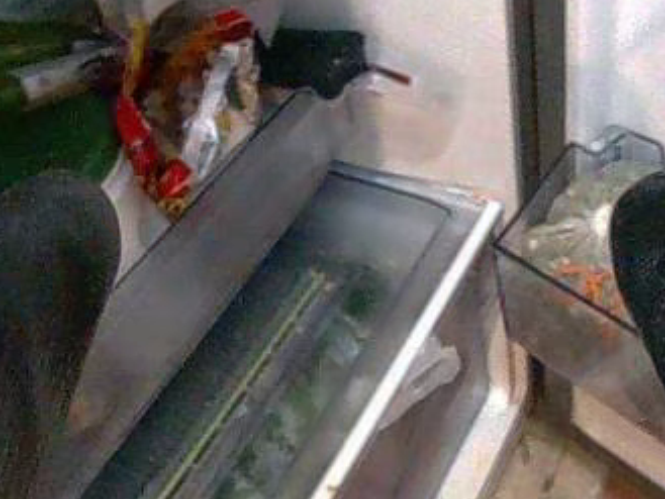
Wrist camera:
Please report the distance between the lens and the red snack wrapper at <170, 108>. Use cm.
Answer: 48.8 cm
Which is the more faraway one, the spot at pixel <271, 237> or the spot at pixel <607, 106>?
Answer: The spot at pixel <271, 237>
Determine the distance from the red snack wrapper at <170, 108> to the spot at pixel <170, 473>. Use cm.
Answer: 22.9 cm
